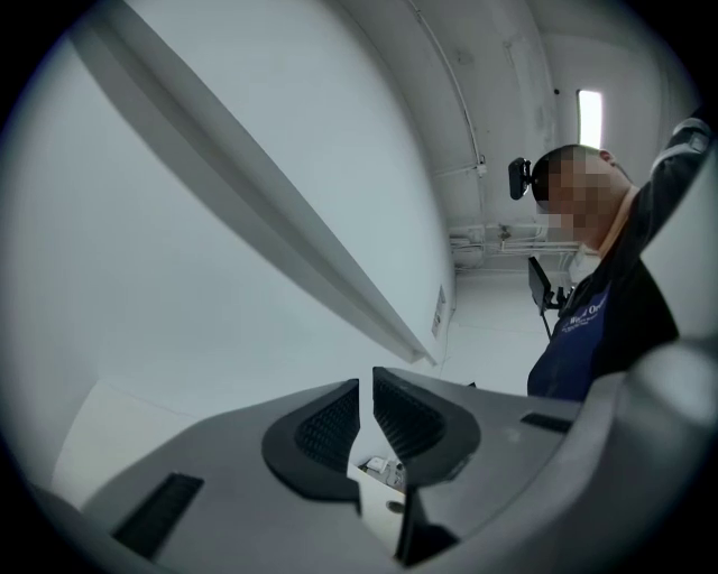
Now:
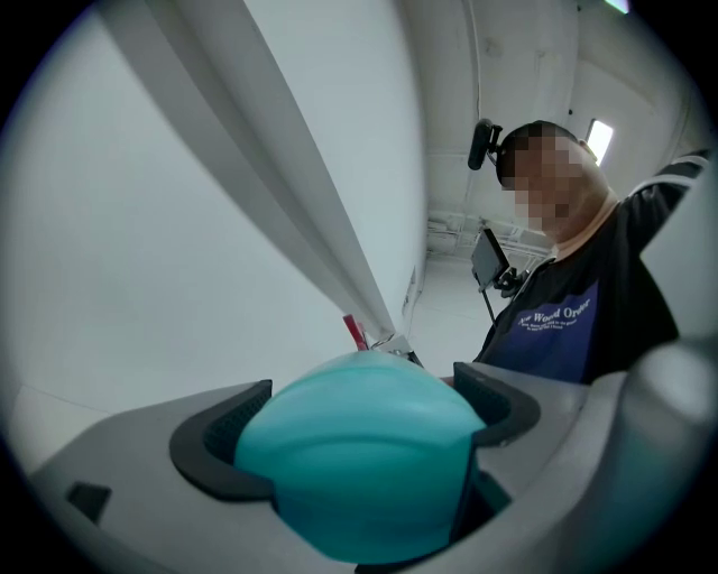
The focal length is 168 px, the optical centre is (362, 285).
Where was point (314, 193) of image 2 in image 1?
[323, 242]
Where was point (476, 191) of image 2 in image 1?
[489, 199]
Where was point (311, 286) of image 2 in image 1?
[333, 315]
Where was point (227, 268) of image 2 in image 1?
[263, 305]
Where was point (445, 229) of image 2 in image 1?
[469, 243]
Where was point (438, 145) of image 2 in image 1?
[441, 164]
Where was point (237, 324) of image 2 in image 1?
[272, 347]
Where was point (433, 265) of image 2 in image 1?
[463, 281]
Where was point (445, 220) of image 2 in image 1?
[466, 234]
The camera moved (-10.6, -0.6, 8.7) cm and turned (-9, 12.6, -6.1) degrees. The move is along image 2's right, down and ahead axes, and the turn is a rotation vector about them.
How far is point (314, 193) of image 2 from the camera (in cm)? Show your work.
In image 1: (323, 242)
Lens distortion: too large to triangulate
Depth ≈ 42.9 cm
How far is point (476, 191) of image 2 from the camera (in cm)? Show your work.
In image 1: (489, 199)
Lens distortion: too large to triangulate
Depth ≈ 176.1 cm
